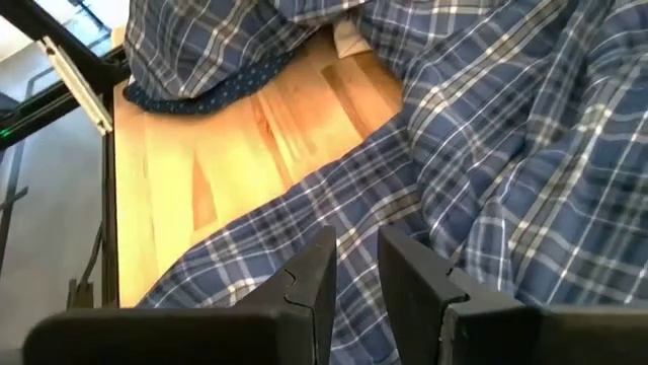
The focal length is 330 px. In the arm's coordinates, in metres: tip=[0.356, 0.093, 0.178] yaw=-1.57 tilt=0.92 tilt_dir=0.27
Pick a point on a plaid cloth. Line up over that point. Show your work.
Plaid cloth: at (500, 170)
Going straight down, the gripper lands at: (416, 314)
Offset right in the picture ~ 0.088 m
Offset up in the picture ~ 0.116 m
Picture right, in the arm's axes = (cos(yaw), sin(yaw)) = (cos(-1.57), sin(-1.57)) = (0.001, -1.000)
Picture up, in the arm's axes = (-sin(yaw), cos(yaw)) = (1.000, 0.001)
Move = offset right * picture right + offset up * picture up = 0.088 * (0.001, -1.000) + 0.116 * (1.000, 0.001) = (0.116, -0.088) m
New position = tip + move = (0.356, 0.093) + (0.116, -0.088) = (0.472, 0.005) m
Length of the move = sqrt(0.116**2 + (-0.088)**2) = 0.146 m
Already lined up (within 0.02 m)? 0.146 >= 0.02, so no
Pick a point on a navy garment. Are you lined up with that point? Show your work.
Navy garment: at (255, 75)
Going straight down, the gripper lands at: (416, 314)
Offset right in the picture ~ -0.170 m
Offset up in the picture ~ 0.302 m
Picture right, in the arm's axes = (cos(yaw), sin(yaw)) = (cos(-1.57), sin(-1.57)) = (0.001, -1.000)
Picture up, in the arm's axes = (-sin(yaw), cos(yaw)) = (1.000, 0.001)
Move = offset right * picture right + offset up * picture up = -0.170 * (0.001, -1.000) + 0.302 * (1.000, 0.001) = (0.302, 0.170) m
New position = tip + move = (0.356, 0.093) + (0.302, 0.170) = (0.658, 0.263) m
Length of the move = sqrt(0.302**2 + 0.170**2) = 0.347 m
Lined up (within 0.02 m)? 0.347 >= 0.02, so no
